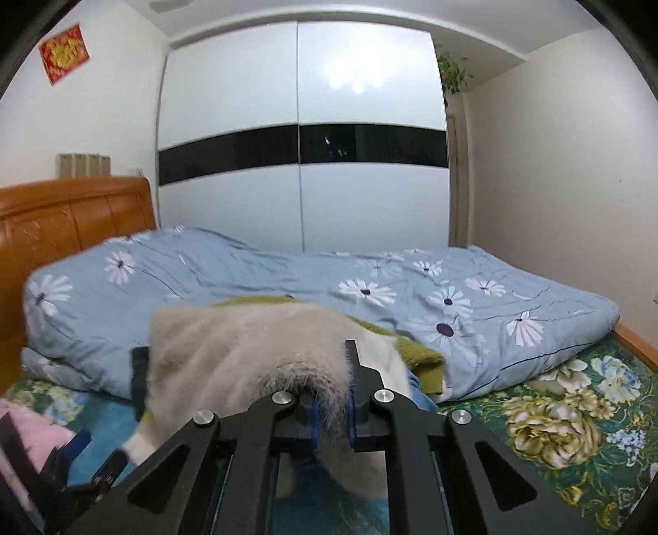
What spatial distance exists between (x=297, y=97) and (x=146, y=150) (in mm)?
1108

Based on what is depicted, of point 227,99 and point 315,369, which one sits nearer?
point 315,369

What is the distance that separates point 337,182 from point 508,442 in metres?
1.543

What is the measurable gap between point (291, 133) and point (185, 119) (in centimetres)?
80.1

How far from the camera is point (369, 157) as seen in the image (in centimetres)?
145.4

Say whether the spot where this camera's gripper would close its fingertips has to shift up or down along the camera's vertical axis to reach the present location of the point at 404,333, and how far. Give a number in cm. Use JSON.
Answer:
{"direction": "down", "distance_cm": 6.9}

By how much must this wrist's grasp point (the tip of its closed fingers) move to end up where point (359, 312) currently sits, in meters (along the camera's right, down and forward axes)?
(0.080, 0.038, 0.523)

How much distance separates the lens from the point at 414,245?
5.375ft

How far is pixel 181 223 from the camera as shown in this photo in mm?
1525

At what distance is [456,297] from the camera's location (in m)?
0.670

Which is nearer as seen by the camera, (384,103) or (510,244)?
(384,103)

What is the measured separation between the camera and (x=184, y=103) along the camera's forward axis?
1.236 meters

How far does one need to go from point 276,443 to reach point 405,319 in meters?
0.531

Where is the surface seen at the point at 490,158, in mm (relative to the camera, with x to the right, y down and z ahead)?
(1806, -1395, 2143)

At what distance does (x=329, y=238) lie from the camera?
161.8cm

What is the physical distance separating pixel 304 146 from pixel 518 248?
6.976 ft

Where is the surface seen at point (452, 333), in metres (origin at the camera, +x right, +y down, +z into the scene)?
(0.258, 0.105, 0.477)

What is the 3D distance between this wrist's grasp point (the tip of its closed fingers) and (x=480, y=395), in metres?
0.394

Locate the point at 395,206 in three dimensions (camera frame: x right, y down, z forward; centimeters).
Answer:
(43.3, -50.1, 156.1)

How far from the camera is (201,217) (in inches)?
60.01

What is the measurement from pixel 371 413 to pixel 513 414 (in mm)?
423

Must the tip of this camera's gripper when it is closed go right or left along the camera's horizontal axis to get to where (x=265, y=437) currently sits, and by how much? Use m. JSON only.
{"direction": "left", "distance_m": 0.018}

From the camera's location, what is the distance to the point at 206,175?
1441 millimetres

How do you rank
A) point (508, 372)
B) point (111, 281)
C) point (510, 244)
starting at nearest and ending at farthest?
point (508, 372), point (111, 281), point (510, 244)

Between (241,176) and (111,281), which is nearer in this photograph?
(111,281)

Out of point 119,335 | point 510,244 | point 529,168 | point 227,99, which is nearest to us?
point 119,335

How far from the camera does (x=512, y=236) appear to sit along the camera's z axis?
2016 mm
